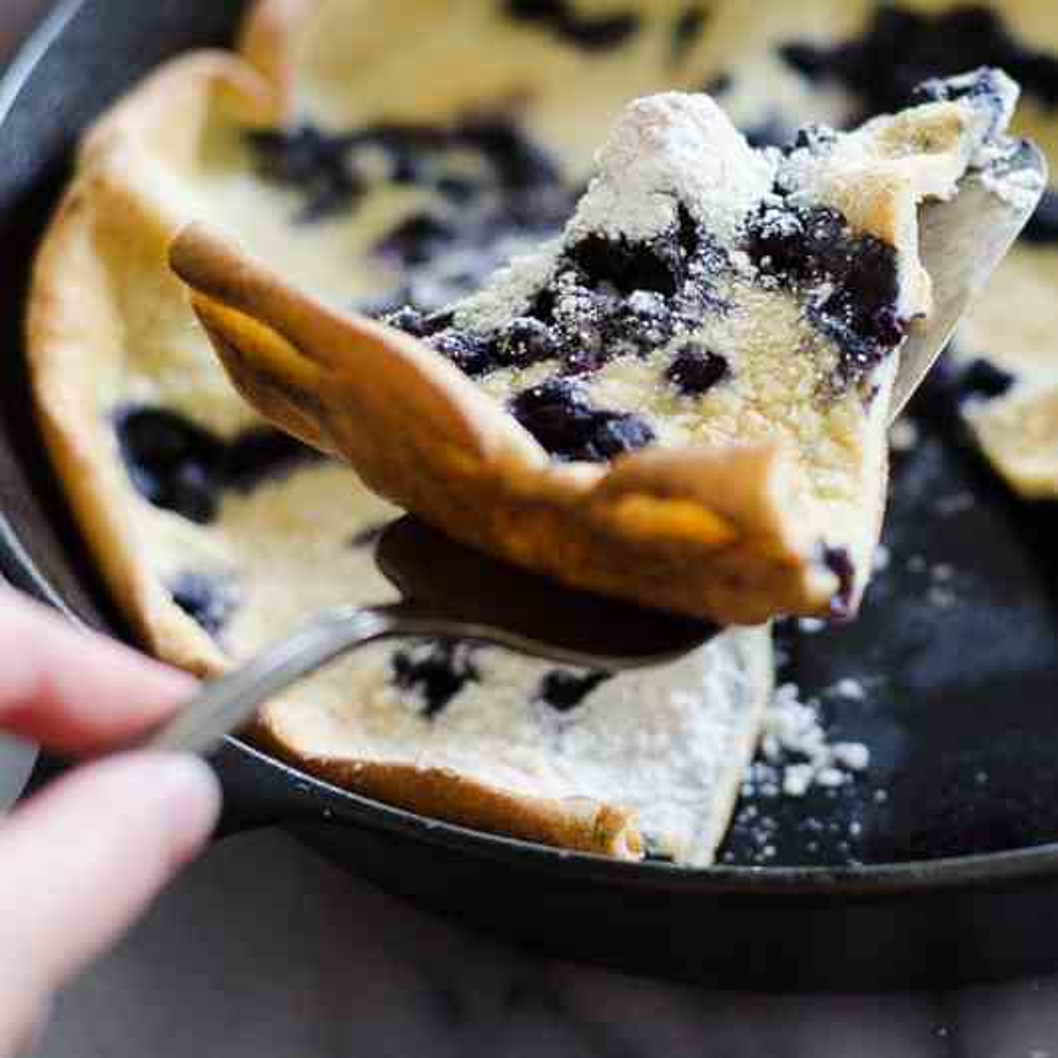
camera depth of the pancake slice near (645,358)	44.6 cm
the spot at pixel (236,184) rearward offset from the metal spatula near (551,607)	19.3 cm
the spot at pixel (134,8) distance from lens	60.1 cm
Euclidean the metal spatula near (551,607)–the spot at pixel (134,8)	23.8 cm
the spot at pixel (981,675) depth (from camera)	53.0 cm
